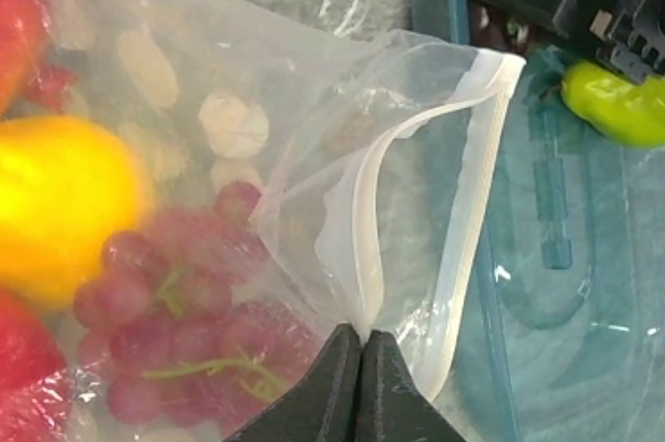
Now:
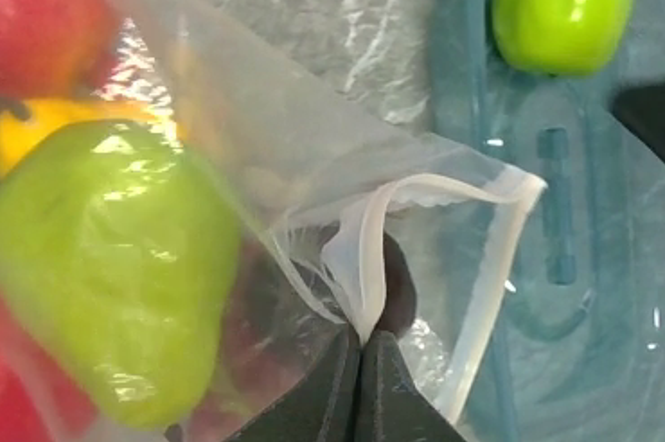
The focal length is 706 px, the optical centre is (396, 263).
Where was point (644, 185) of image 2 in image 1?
[638, 154]
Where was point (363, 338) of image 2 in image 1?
on the gripper
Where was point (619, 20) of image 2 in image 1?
out of view
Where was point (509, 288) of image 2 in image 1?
[503, 264]
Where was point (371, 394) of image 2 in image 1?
on the gripper
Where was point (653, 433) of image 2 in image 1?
[658, 409]
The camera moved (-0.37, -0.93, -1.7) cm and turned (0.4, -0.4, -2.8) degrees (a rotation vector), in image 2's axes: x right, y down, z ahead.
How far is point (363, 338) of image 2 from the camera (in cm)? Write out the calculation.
Same point in image 1: it moves with the camera, so can't triangulate
Estimated depth ≈ 13.7 cm
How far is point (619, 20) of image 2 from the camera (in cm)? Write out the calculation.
Same point in image 1: out of view, so can't triangulate
Estimated depth ≈ 39.9 cm
